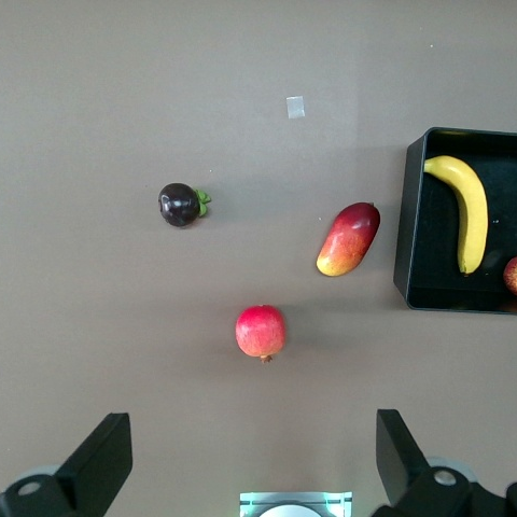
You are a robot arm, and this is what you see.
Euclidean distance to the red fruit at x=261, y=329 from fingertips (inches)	17
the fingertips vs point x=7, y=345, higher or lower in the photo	lower
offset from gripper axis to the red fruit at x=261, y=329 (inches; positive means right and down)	-1, 3
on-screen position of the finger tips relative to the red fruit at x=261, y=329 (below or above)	below
